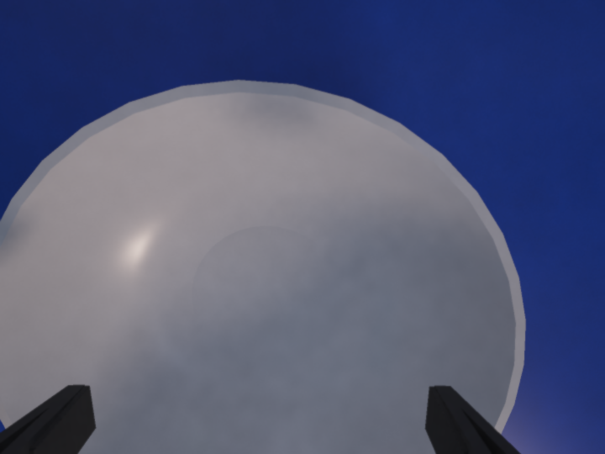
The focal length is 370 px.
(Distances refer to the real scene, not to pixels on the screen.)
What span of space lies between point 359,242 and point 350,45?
78 millimetres

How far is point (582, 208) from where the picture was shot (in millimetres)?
159

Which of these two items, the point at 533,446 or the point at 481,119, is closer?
the point at 481,119

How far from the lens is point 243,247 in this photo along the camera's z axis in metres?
0.158

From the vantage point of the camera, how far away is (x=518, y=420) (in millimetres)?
184

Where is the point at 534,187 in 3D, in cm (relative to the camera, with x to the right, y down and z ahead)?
(9.9, -1.7, 15.7)

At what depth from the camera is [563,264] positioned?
0.541ft

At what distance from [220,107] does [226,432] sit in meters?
0.140

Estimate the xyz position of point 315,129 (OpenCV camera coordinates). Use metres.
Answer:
(0.004, -0.031, 0.119)

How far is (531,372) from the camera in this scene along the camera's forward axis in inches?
7.00

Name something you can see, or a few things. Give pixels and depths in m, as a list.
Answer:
- bowl [255,279]: 0.162 m

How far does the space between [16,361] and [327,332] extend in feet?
0.381

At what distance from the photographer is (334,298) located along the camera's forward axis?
0.538 ft

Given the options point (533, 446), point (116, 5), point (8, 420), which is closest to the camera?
point (8, 420)

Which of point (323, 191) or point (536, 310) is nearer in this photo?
point (323, 191)

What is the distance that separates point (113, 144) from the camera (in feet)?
0.361

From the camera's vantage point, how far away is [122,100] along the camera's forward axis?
148 millimetres

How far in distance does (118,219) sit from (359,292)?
0.102 metres
